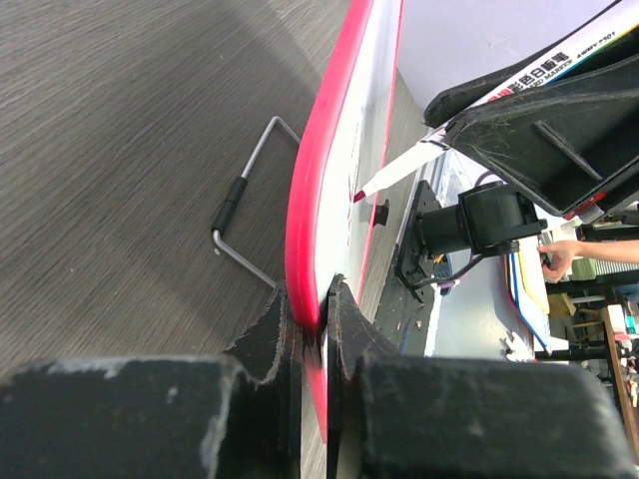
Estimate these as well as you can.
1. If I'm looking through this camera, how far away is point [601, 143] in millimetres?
170 millimeters
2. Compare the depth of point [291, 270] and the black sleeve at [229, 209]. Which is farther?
the black sleeve at [229, 209]
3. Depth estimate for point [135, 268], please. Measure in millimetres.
233 millimeters
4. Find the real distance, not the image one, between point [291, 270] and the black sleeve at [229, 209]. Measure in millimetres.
205 millimeters
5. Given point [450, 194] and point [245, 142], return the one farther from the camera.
point [450, 194]
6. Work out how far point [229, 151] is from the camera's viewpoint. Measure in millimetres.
311 millimeters
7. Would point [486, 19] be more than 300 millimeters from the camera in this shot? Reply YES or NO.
YES
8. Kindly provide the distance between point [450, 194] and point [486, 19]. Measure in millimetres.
277 millimeters
